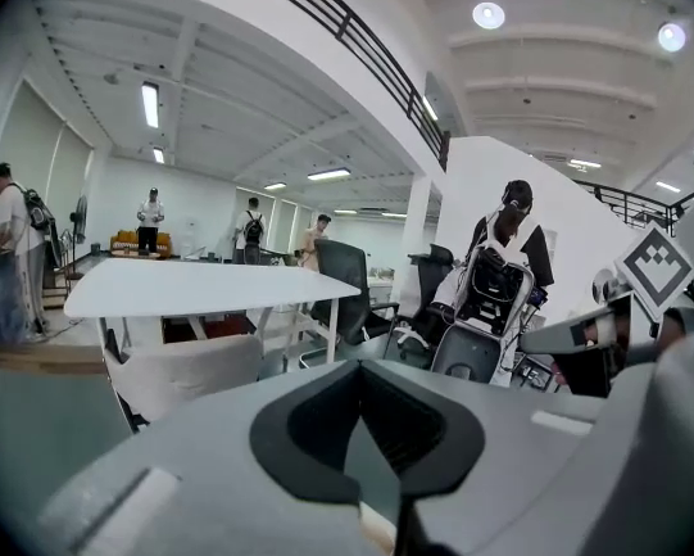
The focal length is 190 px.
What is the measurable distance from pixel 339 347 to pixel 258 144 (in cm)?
393.4

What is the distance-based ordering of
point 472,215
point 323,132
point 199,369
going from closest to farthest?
point 199,369 < point 323,132 < point 472,215

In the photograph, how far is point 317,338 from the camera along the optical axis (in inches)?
82.63

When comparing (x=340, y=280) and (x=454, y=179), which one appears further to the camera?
(x=454, y=179)

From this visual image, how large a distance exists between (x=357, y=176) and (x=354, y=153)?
3.613ft

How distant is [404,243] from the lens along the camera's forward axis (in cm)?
300.5

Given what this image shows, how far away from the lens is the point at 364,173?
3983mm

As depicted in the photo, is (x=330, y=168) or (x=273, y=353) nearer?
(x=273, y=353)

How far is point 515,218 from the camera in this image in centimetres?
69.8

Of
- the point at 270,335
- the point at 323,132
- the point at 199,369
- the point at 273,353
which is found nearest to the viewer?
the point at 199,369

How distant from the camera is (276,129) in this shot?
8.337ft

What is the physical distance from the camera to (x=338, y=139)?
2.68 meters

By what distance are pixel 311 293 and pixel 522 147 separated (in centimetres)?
880.3

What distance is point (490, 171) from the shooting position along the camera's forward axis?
2.79 m

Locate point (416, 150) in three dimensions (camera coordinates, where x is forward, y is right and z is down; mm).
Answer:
(2373, 993, -1845)

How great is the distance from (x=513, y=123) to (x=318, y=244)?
783.7cm

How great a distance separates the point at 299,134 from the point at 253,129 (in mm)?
835

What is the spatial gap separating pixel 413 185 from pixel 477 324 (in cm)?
285.3

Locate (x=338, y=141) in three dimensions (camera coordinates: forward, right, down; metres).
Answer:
(2.780, -0.174, -2.248)

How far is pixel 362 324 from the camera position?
3.816ft

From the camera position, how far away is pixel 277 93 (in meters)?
1.68

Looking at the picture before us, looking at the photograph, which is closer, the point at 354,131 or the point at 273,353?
the point at 273,353

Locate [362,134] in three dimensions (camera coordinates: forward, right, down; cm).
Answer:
(241.8, 20.4, -211.4)
